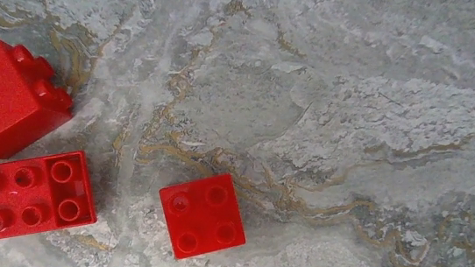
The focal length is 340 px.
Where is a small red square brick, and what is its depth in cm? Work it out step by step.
Location: (202, 214)
Edge pixels: (167, 224), (238, 207)
Size in pixels = sqrt((238 - 167)**2 + (224 - 207)**2) = 73 px
Physical size ~ 3.1 cm
Depth = focal length * physical size / size in pixels = 340 * 3.1 / 73 = 14.4 cm
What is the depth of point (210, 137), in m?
0.164
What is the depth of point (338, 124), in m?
0.166
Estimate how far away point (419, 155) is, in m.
0.168
